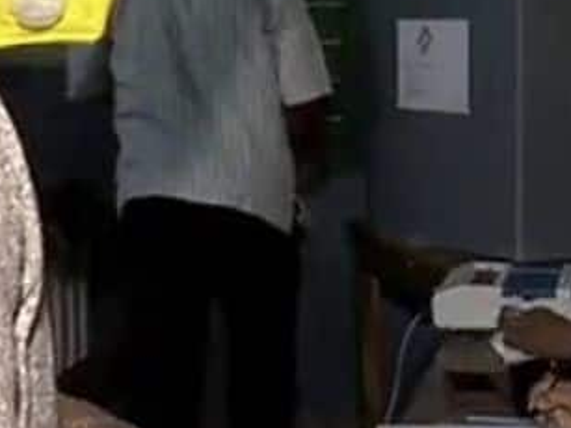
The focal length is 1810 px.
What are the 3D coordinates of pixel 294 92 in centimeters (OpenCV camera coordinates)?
(2, -25, 376)

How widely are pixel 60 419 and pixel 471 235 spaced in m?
1.92

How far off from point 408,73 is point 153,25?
0.86 metres

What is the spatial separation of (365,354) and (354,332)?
1199 mm

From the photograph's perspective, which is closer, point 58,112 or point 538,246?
point 538,246

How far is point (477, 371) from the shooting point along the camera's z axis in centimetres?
242

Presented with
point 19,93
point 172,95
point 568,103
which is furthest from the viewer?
point 19,93

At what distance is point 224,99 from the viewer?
369 centimetres

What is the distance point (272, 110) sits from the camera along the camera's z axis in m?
3.73

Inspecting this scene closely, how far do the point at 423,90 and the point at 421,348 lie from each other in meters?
0.41

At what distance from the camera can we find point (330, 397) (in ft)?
15.3

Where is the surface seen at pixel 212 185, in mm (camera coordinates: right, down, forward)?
(-148, -59, 3682)

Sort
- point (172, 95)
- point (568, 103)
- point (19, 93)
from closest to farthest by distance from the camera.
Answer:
1. point (568, 103)
2. point (172, 95)
3. point (19, 93)

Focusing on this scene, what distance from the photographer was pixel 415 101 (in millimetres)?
2914

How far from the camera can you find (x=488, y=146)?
2.74m

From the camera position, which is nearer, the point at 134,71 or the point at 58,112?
the point at 134,71

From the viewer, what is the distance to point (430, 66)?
285 cm

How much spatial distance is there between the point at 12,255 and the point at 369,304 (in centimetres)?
252

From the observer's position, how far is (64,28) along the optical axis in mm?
1017

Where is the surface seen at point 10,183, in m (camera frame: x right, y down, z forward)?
(-0.11, -0.01, 0.71)

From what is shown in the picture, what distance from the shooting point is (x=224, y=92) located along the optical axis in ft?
12.1

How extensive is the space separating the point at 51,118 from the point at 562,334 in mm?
2302
